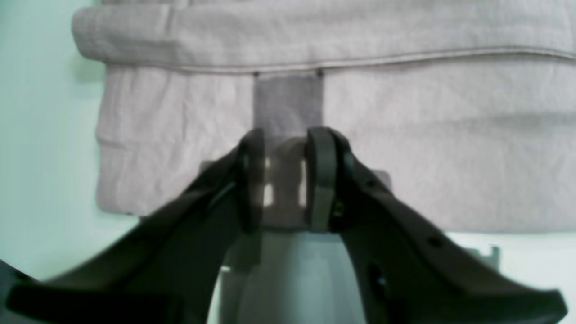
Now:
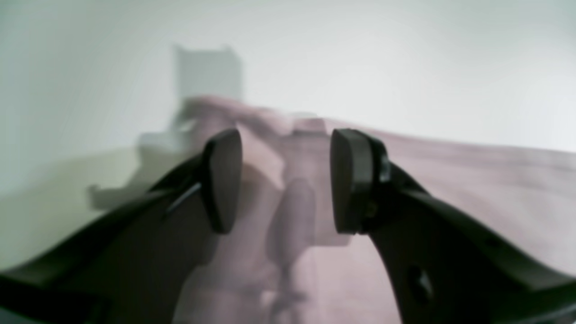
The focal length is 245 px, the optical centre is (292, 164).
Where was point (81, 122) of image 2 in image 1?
out of view
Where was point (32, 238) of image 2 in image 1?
out of view
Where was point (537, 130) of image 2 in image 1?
out of view
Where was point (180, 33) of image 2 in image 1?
out of view
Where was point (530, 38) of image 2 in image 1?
out of view
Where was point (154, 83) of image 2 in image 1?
out of view
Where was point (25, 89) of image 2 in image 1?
out of view
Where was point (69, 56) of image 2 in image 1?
out of view
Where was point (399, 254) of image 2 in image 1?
on the gripper
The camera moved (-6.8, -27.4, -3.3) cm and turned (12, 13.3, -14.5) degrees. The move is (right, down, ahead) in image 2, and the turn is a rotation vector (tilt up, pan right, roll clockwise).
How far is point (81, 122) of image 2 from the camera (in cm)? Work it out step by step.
In image 1: out of view, so can't triangulate
Estimated depth ≈ 15.4 cm
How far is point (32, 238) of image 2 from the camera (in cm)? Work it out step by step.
In image 1: out of view, so can't triangulate
Estimated depth ≈ 15.2 cm
